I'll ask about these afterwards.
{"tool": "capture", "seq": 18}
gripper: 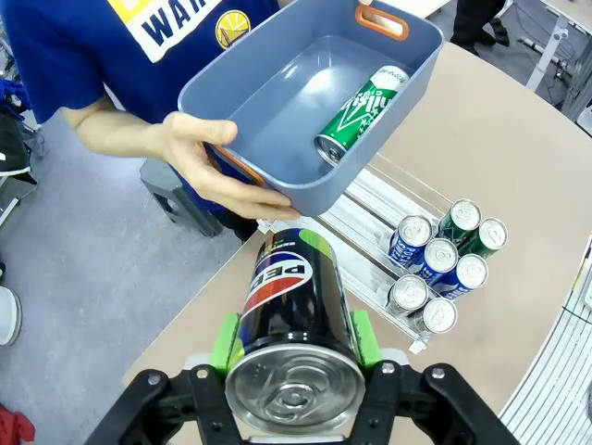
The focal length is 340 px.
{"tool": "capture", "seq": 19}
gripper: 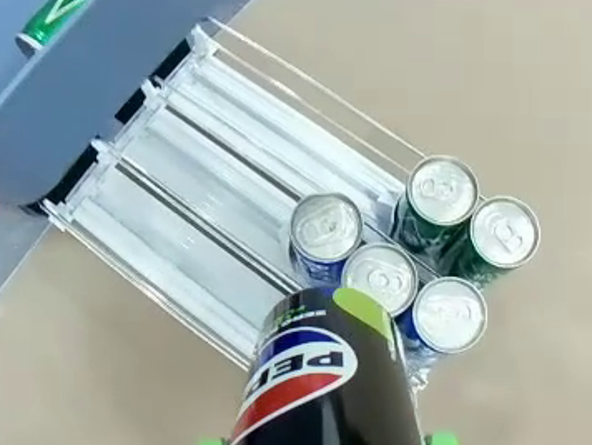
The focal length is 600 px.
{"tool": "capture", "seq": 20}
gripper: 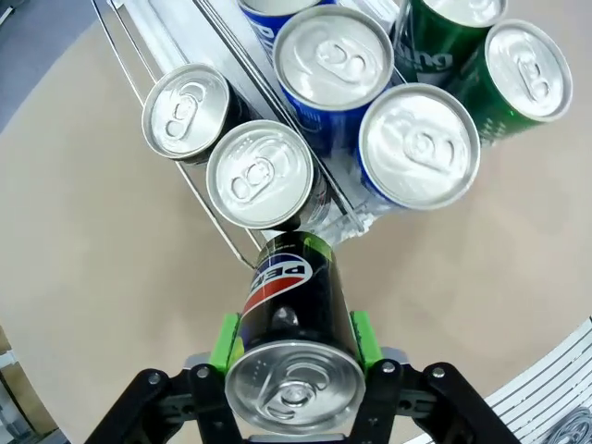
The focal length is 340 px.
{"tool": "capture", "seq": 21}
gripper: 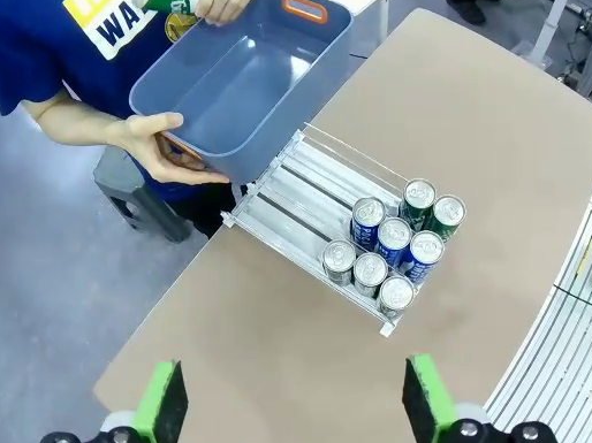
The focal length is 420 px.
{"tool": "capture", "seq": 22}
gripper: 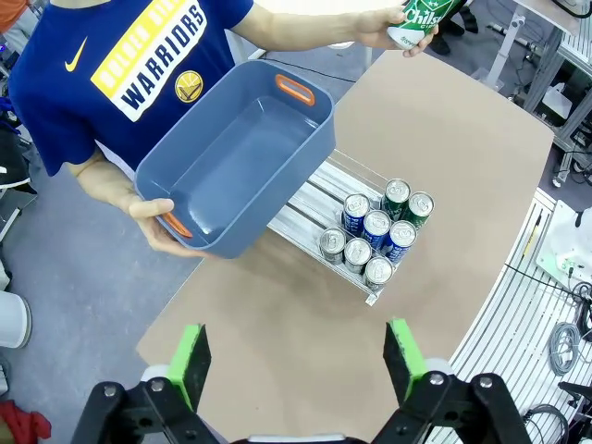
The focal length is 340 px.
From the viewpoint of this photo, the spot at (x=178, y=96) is 610 mm away.
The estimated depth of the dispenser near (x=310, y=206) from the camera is 787 mm.
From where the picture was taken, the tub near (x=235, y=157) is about 592 mm away.
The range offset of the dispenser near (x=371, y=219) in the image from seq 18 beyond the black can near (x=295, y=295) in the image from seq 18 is 504 mm.
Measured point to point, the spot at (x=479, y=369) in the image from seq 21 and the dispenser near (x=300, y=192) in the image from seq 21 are 472 mm apart.
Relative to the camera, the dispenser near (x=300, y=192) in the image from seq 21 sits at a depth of 804 mm.
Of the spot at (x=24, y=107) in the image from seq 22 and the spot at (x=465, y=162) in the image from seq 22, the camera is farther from the spot at (x=465, y=162) in the image from seq 22.
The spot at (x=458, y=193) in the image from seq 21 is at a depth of 768 mm.
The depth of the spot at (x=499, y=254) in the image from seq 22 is 695 mm.
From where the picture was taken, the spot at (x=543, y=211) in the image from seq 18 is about 588 mm away.
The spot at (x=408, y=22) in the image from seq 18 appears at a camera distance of 354 mm.
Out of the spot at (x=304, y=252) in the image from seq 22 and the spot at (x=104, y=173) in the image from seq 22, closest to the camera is the spot at (x=104, y=173) in the image from seq 22.
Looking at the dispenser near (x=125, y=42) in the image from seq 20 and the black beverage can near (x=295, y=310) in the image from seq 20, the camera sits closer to the black beverage can.
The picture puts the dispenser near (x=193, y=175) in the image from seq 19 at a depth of 572 mm.
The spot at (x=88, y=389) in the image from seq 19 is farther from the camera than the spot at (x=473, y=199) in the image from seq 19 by 115 mm.
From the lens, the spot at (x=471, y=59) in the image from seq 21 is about 879 mm away.
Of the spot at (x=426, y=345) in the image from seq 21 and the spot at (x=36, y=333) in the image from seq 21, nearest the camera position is the spot at (x=426, y=345) in the image from seq 21.
